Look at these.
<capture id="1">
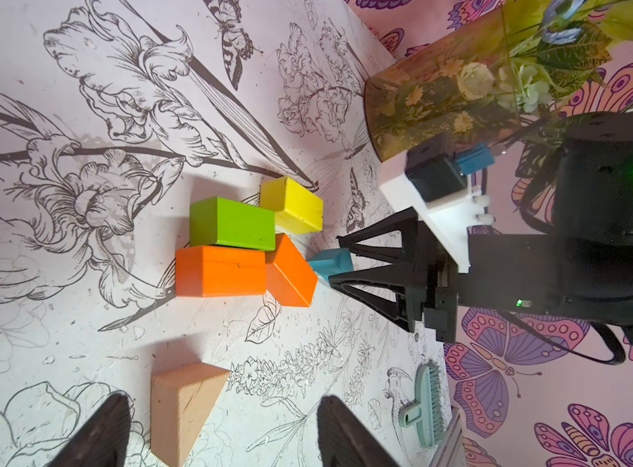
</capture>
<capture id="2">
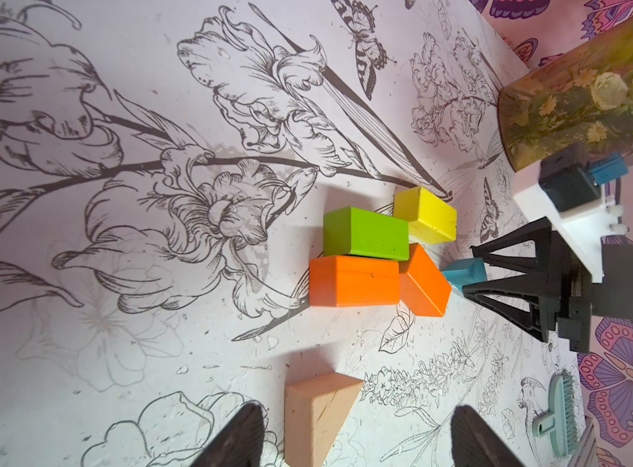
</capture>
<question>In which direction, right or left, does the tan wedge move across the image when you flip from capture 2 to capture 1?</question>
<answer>left</answer>
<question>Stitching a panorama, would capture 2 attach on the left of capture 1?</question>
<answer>yes</answer>
